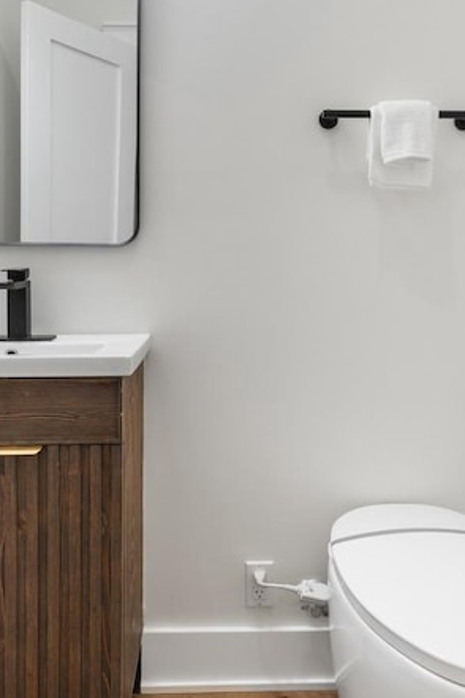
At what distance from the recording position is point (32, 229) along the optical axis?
1.77 metres

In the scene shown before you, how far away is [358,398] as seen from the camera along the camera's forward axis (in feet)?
6.04

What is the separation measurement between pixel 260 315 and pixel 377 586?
70 cm

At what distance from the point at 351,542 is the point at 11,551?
2.20 ft

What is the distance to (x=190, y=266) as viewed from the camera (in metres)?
1.80

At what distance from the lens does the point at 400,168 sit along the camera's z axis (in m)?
1.71

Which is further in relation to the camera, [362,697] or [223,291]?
[223,291]

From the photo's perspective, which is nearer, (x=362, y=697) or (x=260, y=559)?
(x=362, y=697)

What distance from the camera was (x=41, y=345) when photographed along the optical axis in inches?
64.7

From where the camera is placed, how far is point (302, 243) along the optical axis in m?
1.81

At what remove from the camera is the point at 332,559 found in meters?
1.54

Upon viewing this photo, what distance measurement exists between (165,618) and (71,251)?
0.91m

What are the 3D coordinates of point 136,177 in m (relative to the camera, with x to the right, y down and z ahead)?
(-0.23, -0.41, 1.77)

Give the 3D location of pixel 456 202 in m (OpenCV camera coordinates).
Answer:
(0.54, -0.36, 1.82)

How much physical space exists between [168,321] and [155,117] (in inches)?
19.2

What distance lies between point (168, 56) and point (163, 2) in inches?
5.0

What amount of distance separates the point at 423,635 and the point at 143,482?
817mm

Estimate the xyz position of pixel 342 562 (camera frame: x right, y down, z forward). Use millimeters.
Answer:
(213, 411, 1498)

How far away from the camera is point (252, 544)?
1854mm

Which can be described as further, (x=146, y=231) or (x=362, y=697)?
(x=146, y=231)

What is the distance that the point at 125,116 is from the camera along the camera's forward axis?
5.76 feet
